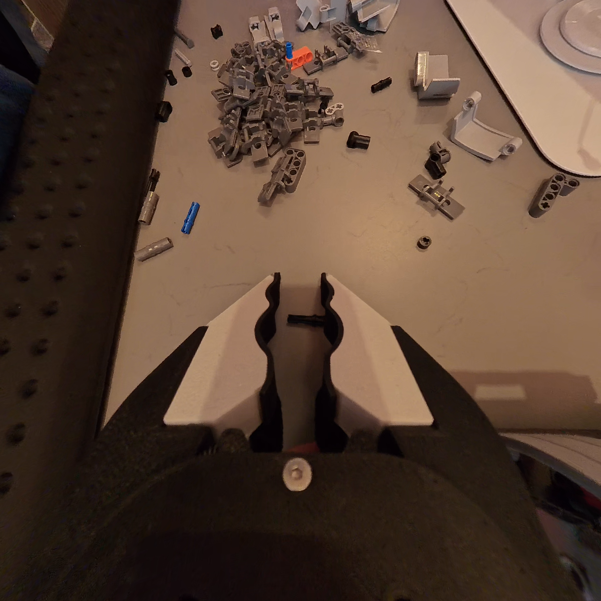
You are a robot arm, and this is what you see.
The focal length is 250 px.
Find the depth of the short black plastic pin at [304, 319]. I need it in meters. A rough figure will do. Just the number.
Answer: 0.15
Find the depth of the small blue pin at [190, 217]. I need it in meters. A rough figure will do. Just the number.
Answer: 0.18
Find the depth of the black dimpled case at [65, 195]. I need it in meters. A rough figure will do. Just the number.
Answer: 0.17
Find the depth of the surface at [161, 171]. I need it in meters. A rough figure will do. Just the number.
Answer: 0.20
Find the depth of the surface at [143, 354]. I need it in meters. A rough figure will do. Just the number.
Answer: 0.16
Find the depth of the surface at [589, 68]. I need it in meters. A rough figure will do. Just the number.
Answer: 0.18
